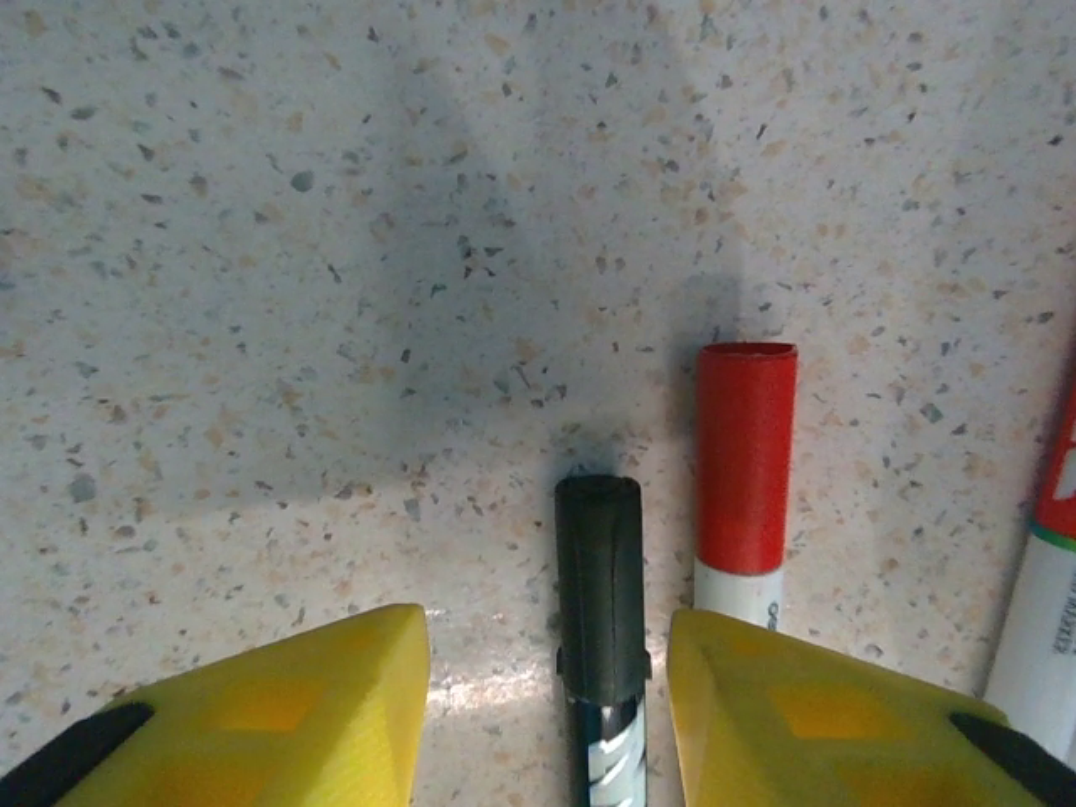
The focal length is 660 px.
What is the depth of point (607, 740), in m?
0.117
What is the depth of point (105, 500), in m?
0.109
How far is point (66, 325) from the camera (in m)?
0.102
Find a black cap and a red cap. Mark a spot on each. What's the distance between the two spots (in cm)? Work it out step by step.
Black cap: at (602, 580), depth ≈ 11.0 cm
Red cap: at (745, 456), depth ≈ 10.7 cm
Offset in the image plane ≈ 3.1 cm
Depth offset = 11.0 - 10.7 = 0.3 cm
Total distance = sqrt(offset in the image plane^2 + depth offset^2) = sqrt(3.1^2 + 0.3^2) = 3.1 cm
